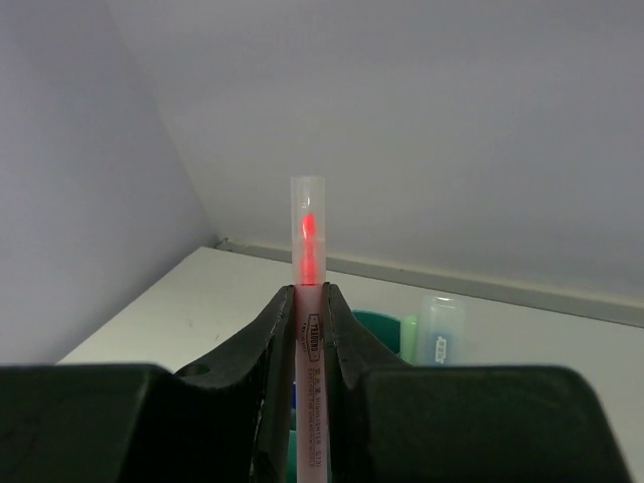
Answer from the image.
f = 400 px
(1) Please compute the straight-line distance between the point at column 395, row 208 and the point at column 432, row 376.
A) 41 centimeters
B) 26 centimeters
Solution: A) 41 centimeters
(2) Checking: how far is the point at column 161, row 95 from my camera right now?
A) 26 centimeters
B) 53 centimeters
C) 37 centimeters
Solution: B) 53 centimeters
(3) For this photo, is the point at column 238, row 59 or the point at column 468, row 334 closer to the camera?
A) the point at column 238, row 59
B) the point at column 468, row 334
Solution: B) the point at column 468, row 334
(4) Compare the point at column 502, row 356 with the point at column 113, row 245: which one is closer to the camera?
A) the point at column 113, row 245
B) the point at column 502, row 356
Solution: B) the point at column 502, row 356
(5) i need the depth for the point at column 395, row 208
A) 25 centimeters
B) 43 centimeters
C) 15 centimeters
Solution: B) 43 centimeters
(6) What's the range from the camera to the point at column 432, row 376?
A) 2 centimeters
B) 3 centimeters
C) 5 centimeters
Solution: B) 3 centimeters
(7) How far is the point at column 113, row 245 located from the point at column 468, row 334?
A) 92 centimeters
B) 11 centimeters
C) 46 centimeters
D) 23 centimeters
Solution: C) 46 centimeters
